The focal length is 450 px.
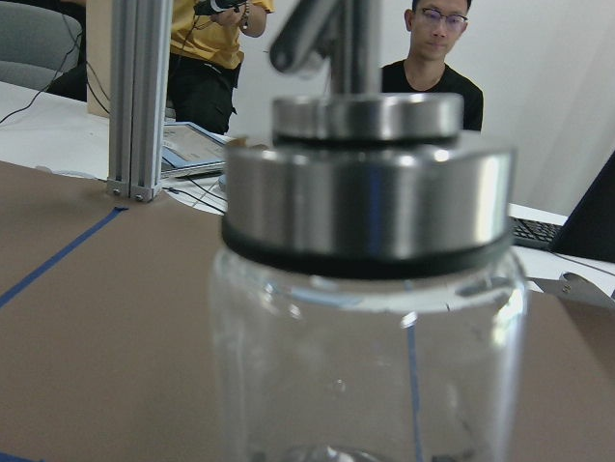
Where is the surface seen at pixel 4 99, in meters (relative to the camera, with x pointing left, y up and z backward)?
(0.825, 0.359, -1.211)

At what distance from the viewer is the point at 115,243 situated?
52.6 centimetres

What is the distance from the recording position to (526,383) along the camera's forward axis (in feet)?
1.482

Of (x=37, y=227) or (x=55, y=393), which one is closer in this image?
(x=55, y=393)

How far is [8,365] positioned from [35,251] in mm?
167

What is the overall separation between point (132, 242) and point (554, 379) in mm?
494

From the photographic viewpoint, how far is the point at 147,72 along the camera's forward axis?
1.780ft

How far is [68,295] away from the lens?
433 millimetres

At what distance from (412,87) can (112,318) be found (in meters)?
1.336

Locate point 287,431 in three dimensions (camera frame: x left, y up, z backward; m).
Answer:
(0.011, -0.114, -0.254)

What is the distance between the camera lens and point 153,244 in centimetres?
54.0

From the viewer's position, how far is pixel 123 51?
1.748 ft

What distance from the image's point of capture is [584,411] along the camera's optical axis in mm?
431

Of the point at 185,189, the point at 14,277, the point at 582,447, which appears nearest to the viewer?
the point at 582,447

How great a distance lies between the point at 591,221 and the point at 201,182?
0.719 metres

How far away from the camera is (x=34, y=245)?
49.2cm

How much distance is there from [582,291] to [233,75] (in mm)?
1414

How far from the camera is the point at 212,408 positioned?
0.352m

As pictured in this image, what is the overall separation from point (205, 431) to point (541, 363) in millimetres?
363

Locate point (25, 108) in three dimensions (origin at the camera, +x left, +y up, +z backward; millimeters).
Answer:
(744, 323, -1176)

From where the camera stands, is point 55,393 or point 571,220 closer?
point 55,393

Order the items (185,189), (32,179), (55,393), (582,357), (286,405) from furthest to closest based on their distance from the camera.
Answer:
(185,189), (32,179), (582,357), (55,393), (286,405)

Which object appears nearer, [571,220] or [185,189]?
[571,220]
